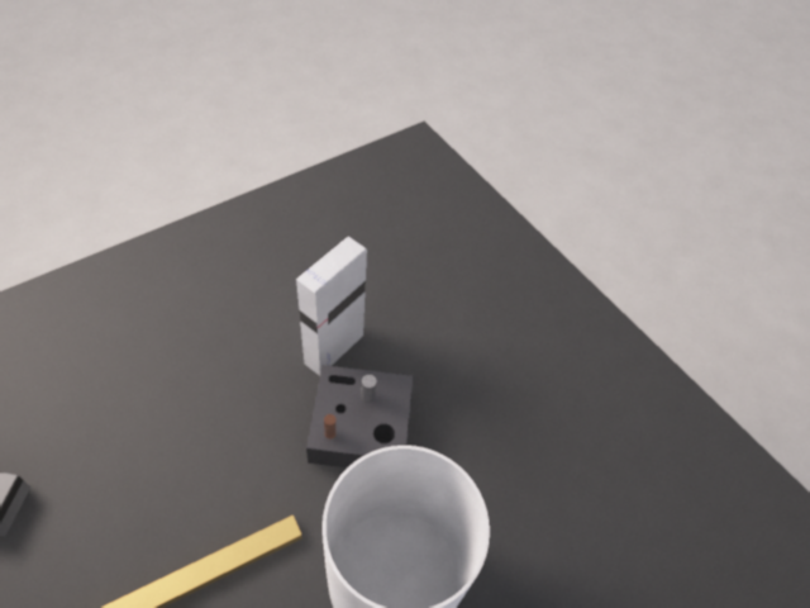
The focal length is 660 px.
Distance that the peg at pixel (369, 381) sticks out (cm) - 2.2 centimetres
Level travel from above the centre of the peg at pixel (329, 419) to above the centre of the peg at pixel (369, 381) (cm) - 3.7 centimetres
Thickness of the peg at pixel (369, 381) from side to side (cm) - 0.9 centimetres
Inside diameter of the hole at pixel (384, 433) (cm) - 1.5 centimetres
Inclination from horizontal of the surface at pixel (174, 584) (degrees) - 0 deg
